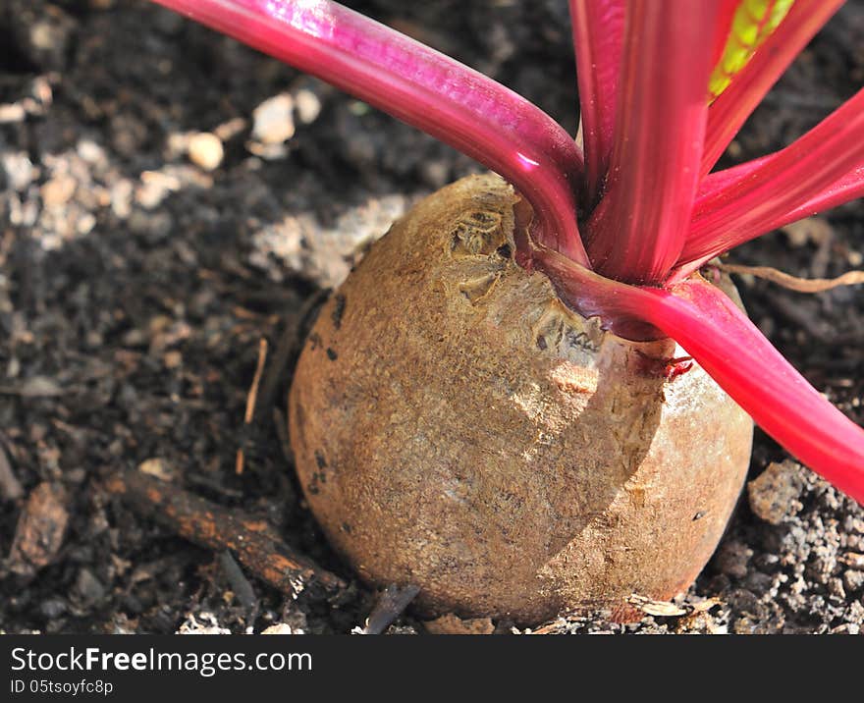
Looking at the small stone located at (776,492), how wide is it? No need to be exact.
The small stone located at (776,492): about 10 mm.

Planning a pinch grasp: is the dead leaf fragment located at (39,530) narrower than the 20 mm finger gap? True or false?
true

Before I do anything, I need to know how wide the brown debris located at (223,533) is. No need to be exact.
8 mm, roughly.

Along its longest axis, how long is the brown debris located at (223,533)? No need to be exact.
around 44 mm

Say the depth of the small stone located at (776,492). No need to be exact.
It's about 266 mm away.

